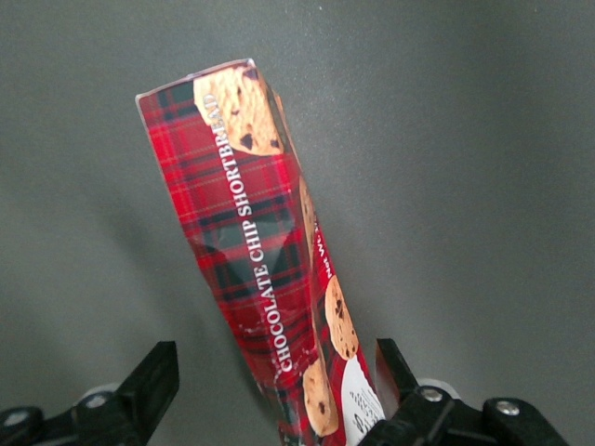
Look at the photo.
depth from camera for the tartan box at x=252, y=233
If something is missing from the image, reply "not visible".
4.6 inches.

